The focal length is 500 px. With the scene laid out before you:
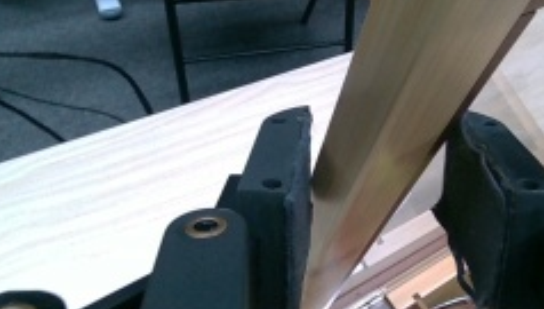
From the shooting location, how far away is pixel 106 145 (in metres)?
0.423

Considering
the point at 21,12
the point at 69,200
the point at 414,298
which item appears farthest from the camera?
the point at 21,12

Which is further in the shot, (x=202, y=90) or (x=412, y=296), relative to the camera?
(x=202, y=90)

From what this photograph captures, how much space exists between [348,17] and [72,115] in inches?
29.79

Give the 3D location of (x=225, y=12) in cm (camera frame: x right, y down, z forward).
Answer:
(-15.4, -48.3, 169.8)

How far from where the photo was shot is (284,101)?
1.516 ft

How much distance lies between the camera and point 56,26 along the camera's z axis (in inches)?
63.41

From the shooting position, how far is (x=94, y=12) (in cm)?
166.7

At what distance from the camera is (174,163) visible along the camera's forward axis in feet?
1.347

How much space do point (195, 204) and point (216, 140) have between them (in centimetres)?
6.7

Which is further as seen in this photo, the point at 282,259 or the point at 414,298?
the point at 414,298

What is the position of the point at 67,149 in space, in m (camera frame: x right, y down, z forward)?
(-0.161, -0.004, 0.420)

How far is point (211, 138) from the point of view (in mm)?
429

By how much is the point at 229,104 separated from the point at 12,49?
4.304 feet

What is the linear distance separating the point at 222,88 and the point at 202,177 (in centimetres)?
106.1

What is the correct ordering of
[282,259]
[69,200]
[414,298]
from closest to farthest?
[282,259]
[414,298]
[69,200]

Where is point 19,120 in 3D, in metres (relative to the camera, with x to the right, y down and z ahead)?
(-0.628, -0.089, 1.337)

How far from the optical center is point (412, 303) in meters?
0.249

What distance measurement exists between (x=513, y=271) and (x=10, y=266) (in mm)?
349

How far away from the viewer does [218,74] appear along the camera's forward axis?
1.480 m

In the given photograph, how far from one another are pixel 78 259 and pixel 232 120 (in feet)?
0.538

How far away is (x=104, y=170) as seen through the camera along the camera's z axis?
0.406 m

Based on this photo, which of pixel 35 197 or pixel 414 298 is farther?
pixel 35 197
